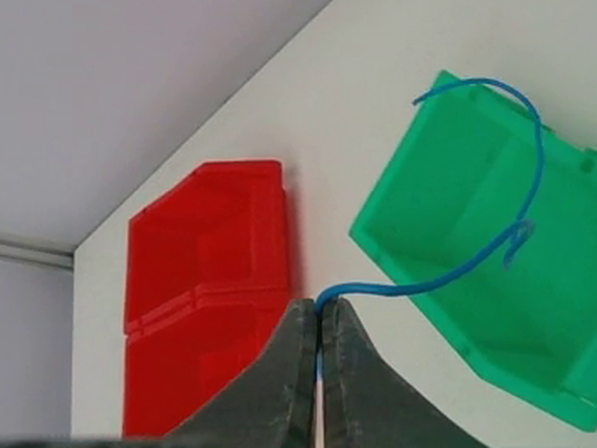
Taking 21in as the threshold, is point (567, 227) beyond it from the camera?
No
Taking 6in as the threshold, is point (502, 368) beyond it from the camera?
Yes
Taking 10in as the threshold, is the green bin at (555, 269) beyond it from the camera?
Yes
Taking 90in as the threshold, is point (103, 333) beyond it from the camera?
No
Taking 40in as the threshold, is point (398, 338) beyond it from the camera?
No
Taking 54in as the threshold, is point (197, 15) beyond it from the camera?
No
